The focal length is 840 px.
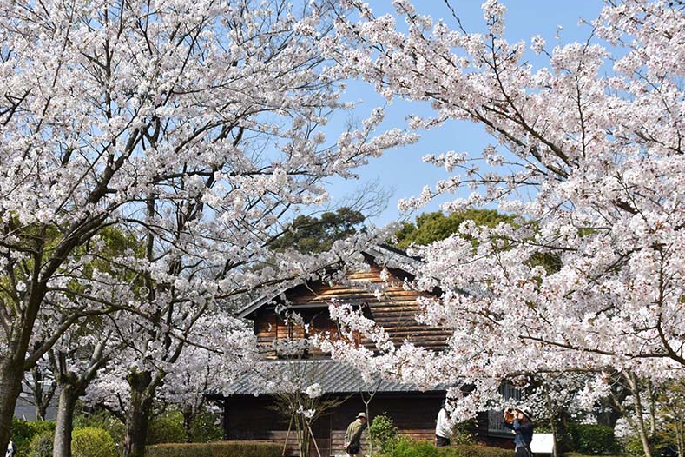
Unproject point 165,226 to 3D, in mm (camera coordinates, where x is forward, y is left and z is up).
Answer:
(12044, 2544, 31)

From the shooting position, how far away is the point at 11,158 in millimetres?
11020

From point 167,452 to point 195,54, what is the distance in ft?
50.7

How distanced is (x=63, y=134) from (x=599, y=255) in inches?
283

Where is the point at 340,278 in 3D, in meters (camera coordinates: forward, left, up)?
(13.05, 0.03, -0.78)

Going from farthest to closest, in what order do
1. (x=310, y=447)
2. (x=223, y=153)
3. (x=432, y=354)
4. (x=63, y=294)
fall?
(x=310, y=447)
(x=63, y=294)
(x=223, y=153)
(x=432, y=354)

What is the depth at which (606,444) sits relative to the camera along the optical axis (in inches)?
1313

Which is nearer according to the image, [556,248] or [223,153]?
[556,248]

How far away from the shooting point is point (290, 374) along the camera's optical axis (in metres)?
24.0

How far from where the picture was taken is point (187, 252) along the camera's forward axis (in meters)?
11.4

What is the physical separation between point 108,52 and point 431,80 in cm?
498

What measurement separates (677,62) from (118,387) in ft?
87.4

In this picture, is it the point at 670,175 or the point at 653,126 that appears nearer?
the point at 670,175

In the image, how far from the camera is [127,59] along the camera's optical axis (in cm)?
1121

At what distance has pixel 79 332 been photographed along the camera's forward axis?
22.5 metres

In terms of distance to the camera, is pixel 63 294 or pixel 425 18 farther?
pixel 63 294

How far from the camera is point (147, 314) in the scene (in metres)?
11.4

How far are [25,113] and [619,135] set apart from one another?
8148 mm

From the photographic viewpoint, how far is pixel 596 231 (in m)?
9.58

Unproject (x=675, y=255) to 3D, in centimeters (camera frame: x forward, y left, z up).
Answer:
(559, -222, -18)

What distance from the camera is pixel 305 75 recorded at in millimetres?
12110

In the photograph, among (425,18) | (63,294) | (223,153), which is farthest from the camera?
(63,294)

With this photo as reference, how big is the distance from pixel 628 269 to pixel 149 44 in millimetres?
6836
